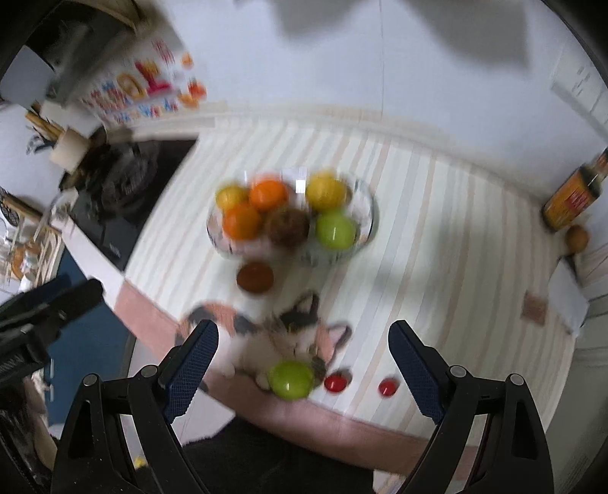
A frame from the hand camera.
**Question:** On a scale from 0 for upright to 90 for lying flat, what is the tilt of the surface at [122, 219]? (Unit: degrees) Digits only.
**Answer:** 87

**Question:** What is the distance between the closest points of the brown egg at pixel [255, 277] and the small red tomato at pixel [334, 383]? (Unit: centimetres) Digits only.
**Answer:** 14

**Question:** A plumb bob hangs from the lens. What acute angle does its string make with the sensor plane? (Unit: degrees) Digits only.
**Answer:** 67

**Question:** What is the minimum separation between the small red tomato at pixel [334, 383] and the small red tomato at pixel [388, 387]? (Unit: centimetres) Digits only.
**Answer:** 4

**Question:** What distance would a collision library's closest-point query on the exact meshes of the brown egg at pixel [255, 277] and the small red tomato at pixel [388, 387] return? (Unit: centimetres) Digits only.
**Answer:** 20

